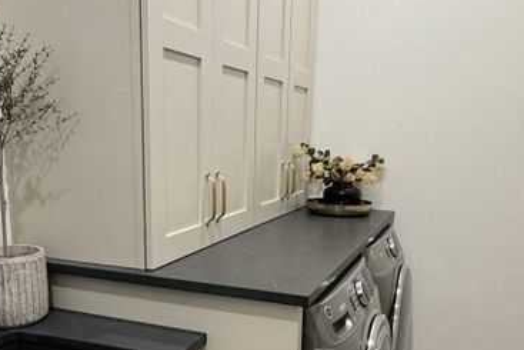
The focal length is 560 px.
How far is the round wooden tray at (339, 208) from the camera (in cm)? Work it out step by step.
Edge pixels: (306, 208), (372, 210)
Physical span ≈ 27.5 cm
Span in pixels = sqrt((372 - 306)^2 + (210 - 208)^2) = 66 px
Distance = focal length * physical span / span in pixels = 560 * 27.5 / 66 = 233.3 cm
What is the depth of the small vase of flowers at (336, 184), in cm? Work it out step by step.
Edge pixels: (298, 160), (385, 160)
Physical span ≈ 37.0 cm
Span in pixels = 385 - 298 = 87 px
Distance = focal length * physical span / span in pixels = 560 * 37.0 / 87 = 238.2 cm
